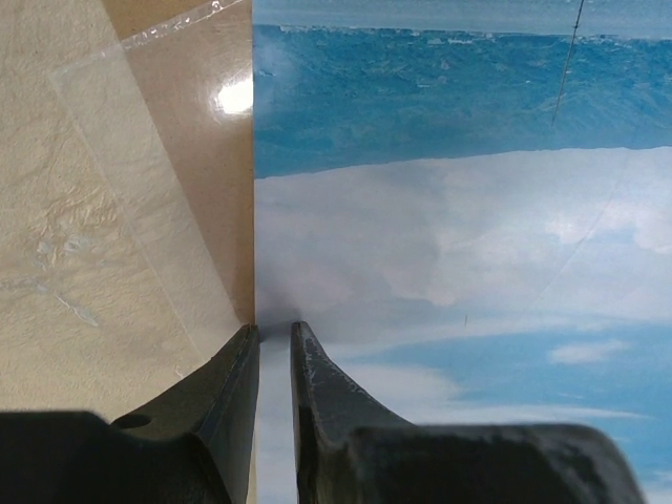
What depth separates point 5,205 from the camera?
13.2 cm

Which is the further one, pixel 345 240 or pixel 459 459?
pixel 345 240

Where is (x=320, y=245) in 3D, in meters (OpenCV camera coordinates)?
(-0.005, -0.002, 0.140)

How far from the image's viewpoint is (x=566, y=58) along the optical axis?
0.394ft

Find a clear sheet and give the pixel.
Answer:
(131, 158)

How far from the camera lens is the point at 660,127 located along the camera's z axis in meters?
0.128

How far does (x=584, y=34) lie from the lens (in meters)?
0.118

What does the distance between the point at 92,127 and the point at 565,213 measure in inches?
5.49

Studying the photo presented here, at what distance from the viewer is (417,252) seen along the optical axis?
141 mm

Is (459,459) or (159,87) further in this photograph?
(159,87)

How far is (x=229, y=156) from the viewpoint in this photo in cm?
12.9

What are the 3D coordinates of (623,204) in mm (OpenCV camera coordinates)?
(82, -14, 136)

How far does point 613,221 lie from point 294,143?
0.315 ft

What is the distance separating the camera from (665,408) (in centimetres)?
16.8

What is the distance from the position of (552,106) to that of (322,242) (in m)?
0.073

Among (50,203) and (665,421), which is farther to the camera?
(665,421)

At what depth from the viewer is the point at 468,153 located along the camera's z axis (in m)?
0.129
